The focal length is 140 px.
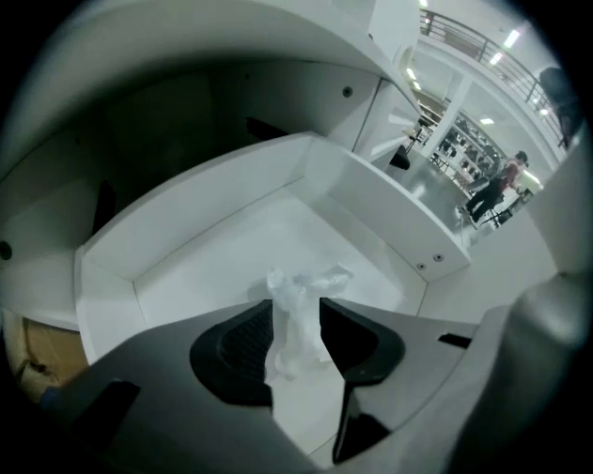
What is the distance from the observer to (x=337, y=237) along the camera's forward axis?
0.623ft

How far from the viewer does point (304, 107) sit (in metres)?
0.184

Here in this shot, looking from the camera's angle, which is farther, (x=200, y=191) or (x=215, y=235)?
(x=215, y=235)

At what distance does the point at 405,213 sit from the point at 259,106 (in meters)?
0.356

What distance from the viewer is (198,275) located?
139 mm

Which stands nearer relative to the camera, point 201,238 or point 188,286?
point 188,286

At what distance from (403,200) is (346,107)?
146 mm

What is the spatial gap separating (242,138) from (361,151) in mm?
340

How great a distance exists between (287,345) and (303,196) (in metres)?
0.199

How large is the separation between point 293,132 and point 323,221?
18.1 centimetres

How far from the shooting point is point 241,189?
166 millimetres

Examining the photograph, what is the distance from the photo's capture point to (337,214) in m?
0.210

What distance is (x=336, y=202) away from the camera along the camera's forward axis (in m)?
0.223

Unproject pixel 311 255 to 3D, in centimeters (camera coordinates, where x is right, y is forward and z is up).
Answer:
(1.8, 17.2, -2.3)

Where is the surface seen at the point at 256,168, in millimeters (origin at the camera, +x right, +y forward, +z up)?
(-50, 160, 84)

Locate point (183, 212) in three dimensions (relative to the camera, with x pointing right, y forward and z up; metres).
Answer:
(-0.119, 0.125, 0.026)

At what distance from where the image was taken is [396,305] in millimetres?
152

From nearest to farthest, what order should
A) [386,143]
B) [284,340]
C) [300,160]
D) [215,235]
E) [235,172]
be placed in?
1. [284,340]
2. [235,172]
3. [215,235]
4. [300,160]
5. [386,143]

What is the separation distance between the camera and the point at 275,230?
18.2 centimetres

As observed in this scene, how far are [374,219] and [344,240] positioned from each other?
0.058 metres

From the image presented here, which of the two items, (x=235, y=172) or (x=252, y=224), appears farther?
(x=252, y=224)

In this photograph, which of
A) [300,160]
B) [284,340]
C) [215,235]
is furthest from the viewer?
[300,160]

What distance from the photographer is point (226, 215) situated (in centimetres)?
17.6
